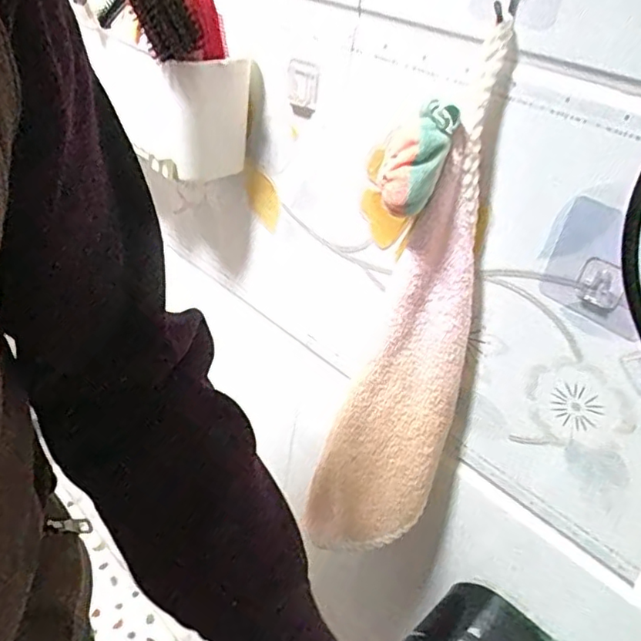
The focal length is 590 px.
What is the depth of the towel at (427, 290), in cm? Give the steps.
Edge pixels: (511, 20), (337, 547)
True size ≈ 40.2 cm
Size in the image = √((511 - 337)² + (547 - 20)²) = 555 px
Distance from the camera = focal length × true size / size in the image = 590 × 40.2 / 555 = 42.7 cm
